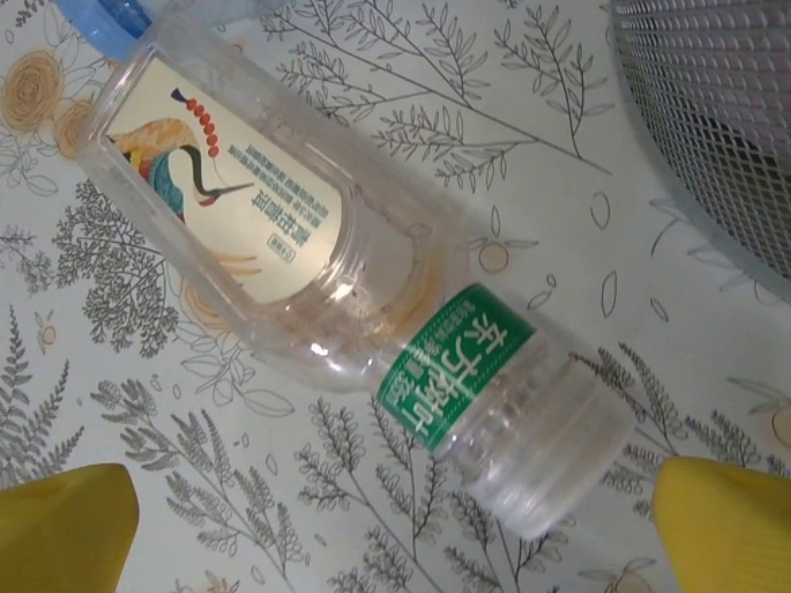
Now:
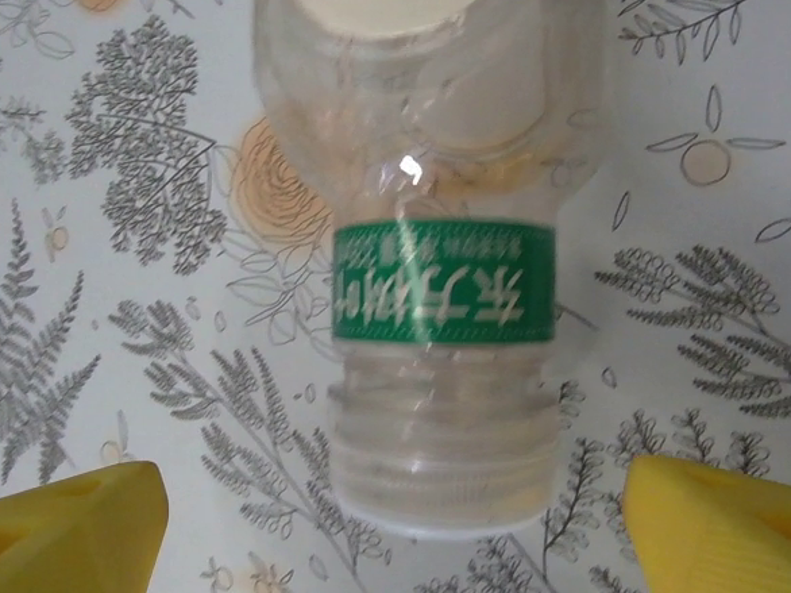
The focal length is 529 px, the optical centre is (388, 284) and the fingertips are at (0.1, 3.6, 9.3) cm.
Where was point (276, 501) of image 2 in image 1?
[224, 527]
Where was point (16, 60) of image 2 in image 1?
[12, 197]
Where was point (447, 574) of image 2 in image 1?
[349, 567]
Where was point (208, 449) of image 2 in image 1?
[171, 492]
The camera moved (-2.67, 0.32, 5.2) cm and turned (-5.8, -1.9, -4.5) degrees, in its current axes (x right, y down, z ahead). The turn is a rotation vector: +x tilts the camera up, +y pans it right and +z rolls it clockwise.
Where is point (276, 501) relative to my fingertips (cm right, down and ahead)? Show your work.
In image 1: (224, 527)
Lens distortion: small
Corrected for the turn = (224, 527) rotated by (5.8, 1.9, 4.5) degrees = (233, 451)
Disparity in y = 451 − 501 = -50 px
Pixels from centre = 451 − 284 = 167 px
Depth = (focal length × move down − pixels from centre × move ahead) / disparity = (529 × 0.32 − 167 × 5.2) / (-50) = (169.28 − 868.4) / (-50) = -699.12 / (-50) = 14.0 cm
Right of the camera = (x − centre x) × depth / focal length = (276 − 388) × 14.0 / 529 = -3.0 cm
Down from the camera = (y − centre y) × depth / focal length = (501 − 284) × 14.0 / 529 = 5.7 cm
Offset = (right, down, depth) − fingertips = (-3.0, 5.7, 14.0) − (0.1, 3.6, 9.3) = (-3.1, 2.1, 4.7) cm
If I closed now, would that point be between the fingertips? no
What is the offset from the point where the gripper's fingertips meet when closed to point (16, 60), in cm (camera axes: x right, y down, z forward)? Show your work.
In image 1: (12, 197)
Lens distortion: small
Corrected for the turn = (12, 197) rotated by (5.8, 1.9, 4.5) degrees = (39, 115)
Disparity in y = 115 − 60 = 55 px
Pixels from centre = 115 − 284 = -169 px
Depth = (focal length × move down − pixels from centre × move ahead) / disparity = (529 × 0.32 − (-169) × 5.2) / 55 = (169.28 − (-878.8)) / 55 = 1048.08 / 55 = 19.1 cm
Right of the camera ≈ -13.6 cm
Down from the camera ≈ -8.2 cm
Offset = (right, down, depth) − fingertips = (-13.6, -8.2, 19.1) − (0.1, 3.6, 9.3) = (-13.7, -11.8, 9.8) cm
If I closed now, would that point be between the fingertips? no
